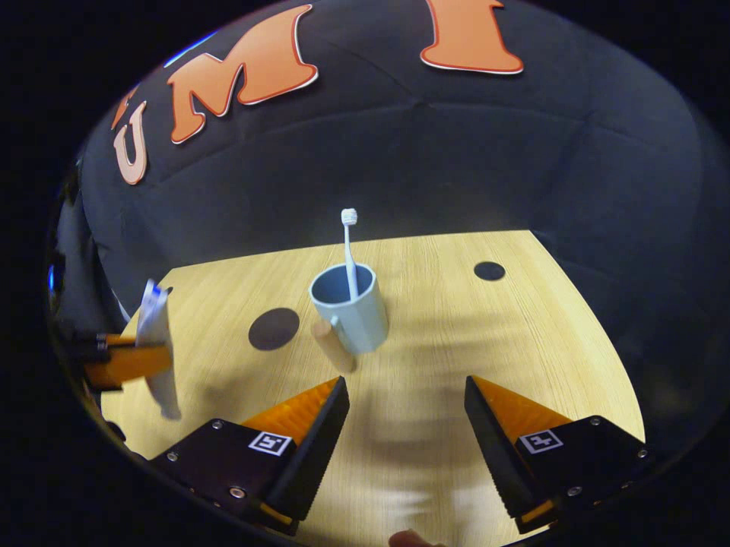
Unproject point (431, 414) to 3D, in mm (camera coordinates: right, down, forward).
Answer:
(60, 159, 197)

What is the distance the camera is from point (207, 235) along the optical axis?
534 millimetres

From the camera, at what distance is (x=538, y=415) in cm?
7.2

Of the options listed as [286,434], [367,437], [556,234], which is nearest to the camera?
[286,434]

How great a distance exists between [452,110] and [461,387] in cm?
43.4

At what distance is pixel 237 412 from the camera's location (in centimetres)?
23.4

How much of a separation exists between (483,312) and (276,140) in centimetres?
45.6

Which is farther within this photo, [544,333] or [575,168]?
[575,168]

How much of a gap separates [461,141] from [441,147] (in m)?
0.035

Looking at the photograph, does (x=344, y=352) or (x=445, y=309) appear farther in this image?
(x=445, y=309)

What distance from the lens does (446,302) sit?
32.1 cm

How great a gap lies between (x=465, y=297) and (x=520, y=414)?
254 mm

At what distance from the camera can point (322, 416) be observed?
100 mm

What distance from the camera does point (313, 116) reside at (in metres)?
0.313

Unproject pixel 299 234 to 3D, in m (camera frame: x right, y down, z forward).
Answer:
(-0.144, -0.096, 0.515)

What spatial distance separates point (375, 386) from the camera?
0.240 meters

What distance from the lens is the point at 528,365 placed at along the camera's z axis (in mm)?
207
